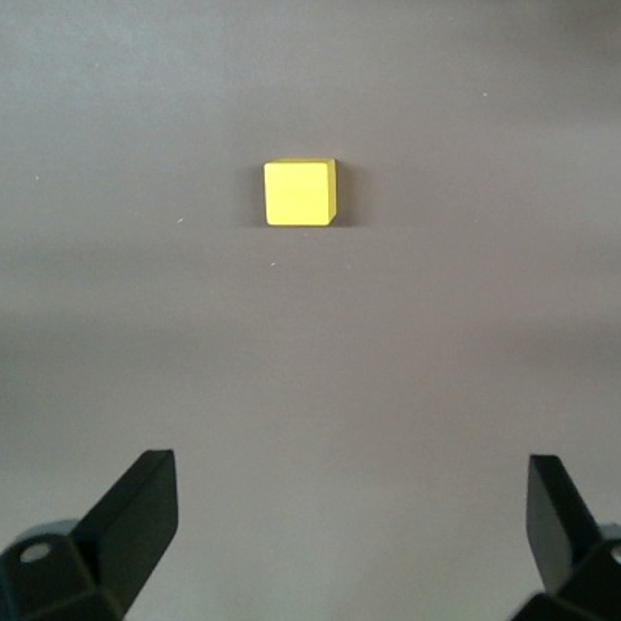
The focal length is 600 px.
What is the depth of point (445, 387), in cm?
55.8
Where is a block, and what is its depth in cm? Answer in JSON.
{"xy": [299, 194], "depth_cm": 47.1}
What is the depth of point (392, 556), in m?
0.60
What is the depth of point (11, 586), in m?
0.10
